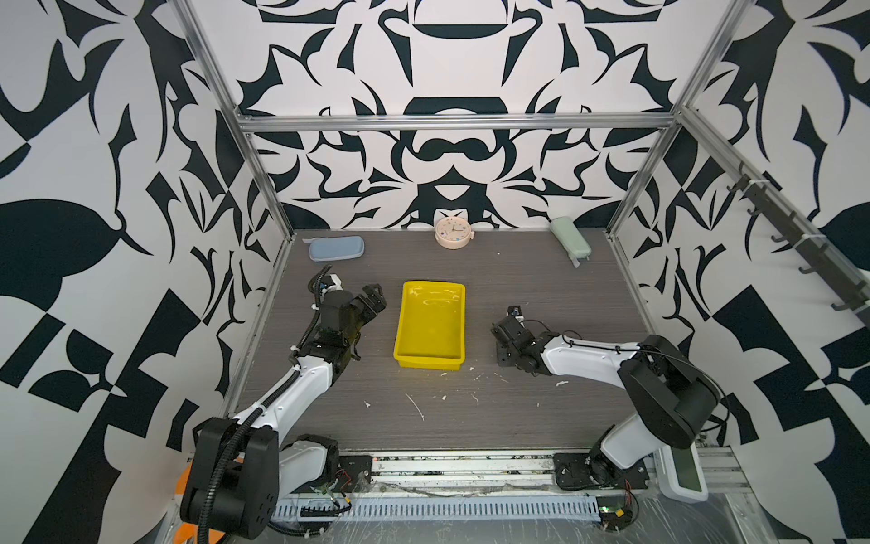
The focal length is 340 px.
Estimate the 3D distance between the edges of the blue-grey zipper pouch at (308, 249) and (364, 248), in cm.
19.0
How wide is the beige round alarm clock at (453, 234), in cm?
13.0
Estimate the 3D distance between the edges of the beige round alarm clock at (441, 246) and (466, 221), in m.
0.14
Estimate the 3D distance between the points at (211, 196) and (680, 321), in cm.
128.4
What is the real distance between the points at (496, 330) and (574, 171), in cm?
64.4
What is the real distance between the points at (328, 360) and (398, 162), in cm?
68.7
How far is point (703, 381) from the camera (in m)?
0.48
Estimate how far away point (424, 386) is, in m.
0.89
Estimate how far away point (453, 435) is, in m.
0.81
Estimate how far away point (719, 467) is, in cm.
77.6
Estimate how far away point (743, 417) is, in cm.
74.4
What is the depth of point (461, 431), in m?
0.81
